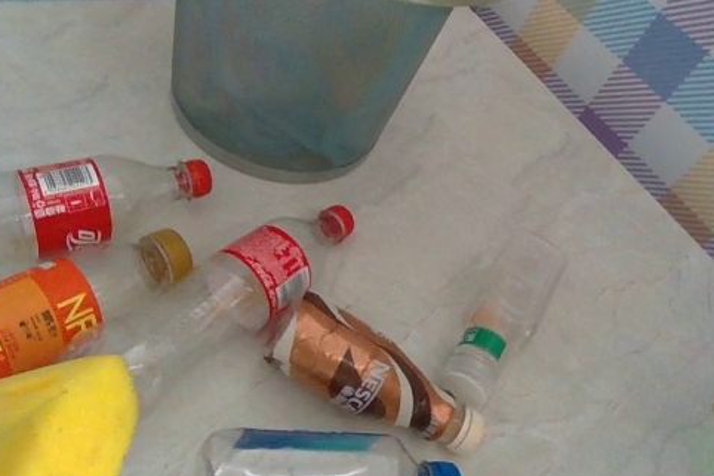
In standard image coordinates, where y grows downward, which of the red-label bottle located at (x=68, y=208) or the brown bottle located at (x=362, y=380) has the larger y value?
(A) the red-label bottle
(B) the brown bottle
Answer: B
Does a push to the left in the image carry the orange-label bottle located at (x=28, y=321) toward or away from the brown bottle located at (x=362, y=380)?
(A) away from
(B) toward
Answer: A
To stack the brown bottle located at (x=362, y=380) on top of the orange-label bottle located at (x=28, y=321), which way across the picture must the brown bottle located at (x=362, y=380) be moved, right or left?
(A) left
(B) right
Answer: A
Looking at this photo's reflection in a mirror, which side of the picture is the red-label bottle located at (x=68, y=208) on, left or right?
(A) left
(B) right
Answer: B
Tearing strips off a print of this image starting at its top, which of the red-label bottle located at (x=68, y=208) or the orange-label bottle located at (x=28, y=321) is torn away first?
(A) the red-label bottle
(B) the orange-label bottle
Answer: A
